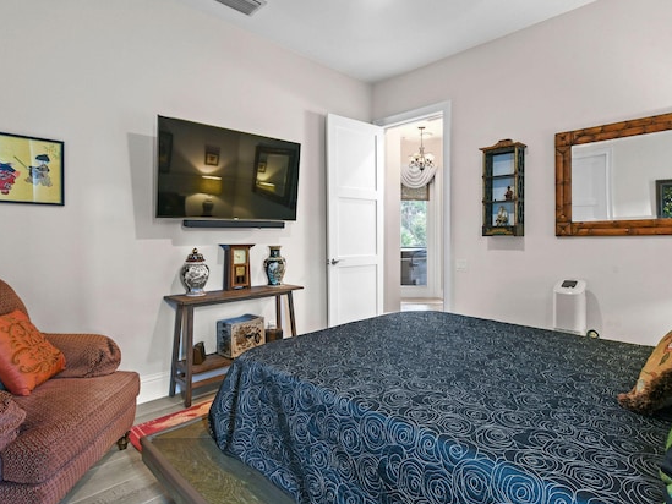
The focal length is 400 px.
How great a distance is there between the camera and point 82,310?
9.03 feet

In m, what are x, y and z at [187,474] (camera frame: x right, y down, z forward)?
(-0.63, 0.95, 1.75)

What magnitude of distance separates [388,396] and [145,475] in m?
1.52

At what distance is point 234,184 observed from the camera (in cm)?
333

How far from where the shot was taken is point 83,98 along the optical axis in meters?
2.73

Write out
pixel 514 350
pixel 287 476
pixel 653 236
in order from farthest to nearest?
pixel 653 236
pixel 514 350
pixel 287 476

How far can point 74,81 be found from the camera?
2693 millimetres

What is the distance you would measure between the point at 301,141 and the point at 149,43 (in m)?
1.50

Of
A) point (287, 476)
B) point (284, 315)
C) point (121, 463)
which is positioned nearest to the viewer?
point (287, 476)

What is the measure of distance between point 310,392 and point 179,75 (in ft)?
9.10

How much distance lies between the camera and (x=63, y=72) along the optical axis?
265 centimetres

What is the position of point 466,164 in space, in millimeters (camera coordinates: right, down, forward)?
(1252, -834, 3815)

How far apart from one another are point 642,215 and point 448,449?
2.69 metres

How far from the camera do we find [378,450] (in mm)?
1158

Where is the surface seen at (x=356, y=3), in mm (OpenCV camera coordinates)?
(159, -1871, 3031)

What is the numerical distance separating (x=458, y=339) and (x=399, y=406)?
886mm

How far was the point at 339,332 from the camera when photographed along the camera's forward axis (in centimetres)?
220

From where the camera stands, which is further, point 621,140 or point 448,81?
point 448,81

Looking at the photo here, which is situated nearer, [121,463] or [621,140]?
[121,463]

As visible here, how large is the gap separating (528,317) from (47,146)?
3.75 meters

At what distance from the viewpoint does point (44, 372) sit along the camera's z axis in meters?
2.04

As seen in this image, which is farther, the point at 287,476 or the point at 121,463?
the point at 121,463

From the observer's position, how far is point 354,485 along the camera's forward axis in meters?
1.23
